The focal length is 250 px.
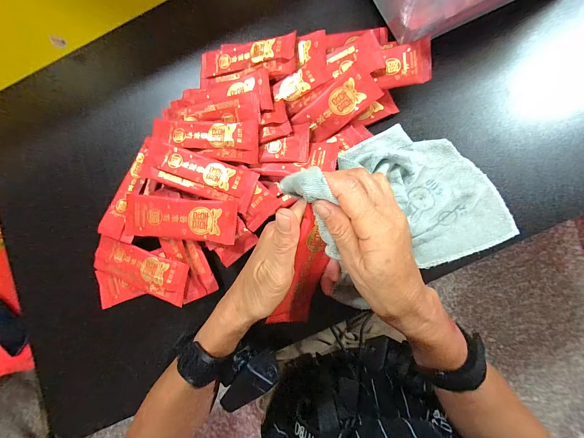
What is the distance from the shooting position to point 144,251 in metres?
0.31

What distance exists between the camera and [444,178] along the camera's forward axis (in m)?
0.29

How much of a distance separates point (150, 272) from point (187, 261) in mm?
44

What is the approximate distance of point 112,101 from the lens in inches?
19.05

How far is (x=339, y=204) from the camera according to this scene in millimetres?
199

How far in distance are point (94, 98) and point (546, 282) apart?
144.0 cm

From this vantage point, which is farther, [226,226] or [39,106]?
[39,106]

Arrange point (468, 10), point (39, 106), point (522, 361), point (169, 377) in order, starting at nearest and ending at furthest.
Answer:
1. point (169, 377)
2. point (468, 10)
3. point (39, 106)
4. point (522, 361)

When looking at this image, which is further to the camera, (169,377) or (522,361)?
(522,361)

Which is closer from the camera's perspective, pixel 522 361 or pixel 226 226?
pixel 226 226

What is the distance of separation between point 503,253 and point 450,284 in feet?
0.73

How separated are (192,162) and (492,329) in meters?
1.14

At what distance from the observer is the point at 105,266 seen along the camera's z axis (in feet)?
1.05

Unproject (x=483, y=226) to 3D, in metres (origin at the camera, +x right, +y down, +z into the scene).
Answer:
(0.209, 0.008, 0.278)

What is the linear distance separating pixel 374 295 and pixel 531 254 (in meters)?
1.11

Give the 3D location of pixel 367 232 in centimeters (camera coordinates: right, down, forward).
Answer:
(5.6, 1.0, 19.0)

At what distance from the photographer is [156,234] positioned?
0.30 meters

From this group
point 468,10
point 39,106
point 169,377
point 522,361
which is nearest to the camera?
point 169,377

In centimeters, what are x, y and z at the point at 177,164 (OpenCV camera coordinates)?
(-13.3, -6.3, 29.6)

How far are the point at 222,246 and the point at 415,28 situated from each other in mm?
311

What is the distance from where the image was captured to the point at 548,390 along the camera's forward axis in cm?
88.6

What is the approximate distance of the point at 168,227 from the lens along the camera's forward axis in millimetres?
292

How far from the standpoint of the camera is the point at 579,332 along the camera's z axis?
90.3cm
